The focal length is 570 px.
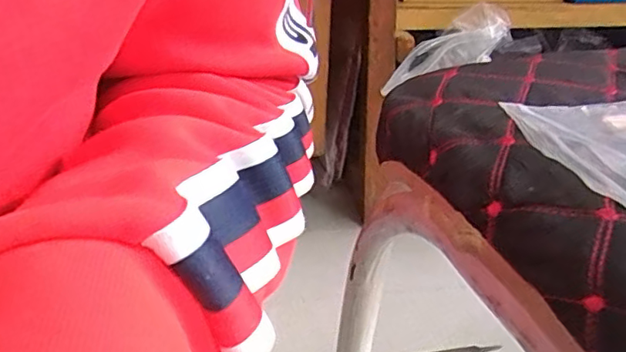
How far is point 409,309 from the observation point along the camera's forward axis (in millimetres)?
863

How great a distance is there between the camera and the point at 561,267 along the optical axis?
19.2 centimetres

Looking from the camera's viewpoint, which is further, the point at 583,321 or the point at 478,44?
the point at 478,44

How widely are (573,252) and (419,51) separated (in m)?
0.703

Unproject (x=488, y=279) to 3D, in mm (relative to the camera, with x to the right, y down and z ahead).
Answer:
(72, 43, 232)

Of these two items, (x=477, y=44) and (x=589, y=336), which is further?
(x=477, y=44)

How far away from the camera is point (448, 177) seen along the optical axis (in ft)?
0.807

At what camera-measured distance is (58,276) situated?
114 mm

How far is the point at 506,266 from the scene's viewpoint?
0.216 m

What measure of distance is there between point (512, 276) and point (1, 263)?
171 millimetres

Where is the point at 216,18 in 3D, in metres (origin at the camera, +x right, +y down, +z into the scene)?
(-0.039, -0.063, 0.228)

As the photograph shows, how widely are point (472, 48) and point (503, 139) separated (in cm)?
65.1

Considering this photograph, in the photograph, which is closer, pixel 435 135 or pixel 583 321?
pixel 583 321

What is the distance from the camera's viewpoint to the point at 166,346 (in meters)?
0.118

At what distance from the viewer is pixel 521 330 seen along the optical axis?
22.0 cm

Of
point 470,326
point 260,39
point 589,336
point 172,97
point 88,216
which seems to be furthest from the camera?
point 470,326

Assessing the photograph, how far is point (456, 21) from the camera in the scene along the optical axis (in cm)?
86.8

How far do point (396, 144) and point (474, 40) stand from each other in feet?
2.039

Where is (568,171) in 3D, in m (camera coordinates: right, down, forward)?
(0.096, -0.002, 0.211)

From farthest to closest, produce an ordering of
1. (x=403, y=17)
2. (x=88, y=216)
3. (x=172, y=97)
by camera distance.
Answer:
(x=403, y=17) → (x=172, y=97) → (x=88, y=216)

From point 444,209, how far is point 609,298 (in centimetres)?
8.2

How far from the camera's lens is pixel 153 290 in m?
0.118

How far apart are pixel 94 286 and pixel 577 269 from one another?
0.150m
